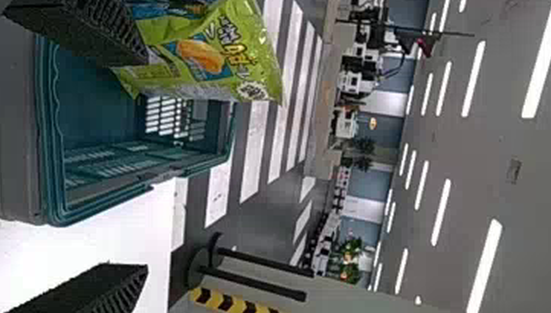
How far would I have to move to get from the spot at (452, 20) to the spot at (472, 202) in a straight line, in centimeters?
579.1 centimeters
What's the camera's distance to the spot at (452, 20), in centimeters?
836.1 centimeters
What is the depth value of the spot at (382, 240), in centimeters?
1299.1 centimeters
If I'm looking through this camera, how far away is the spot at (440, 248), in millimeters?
5627 millimeters
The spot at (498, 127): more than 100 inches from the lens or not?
Yes
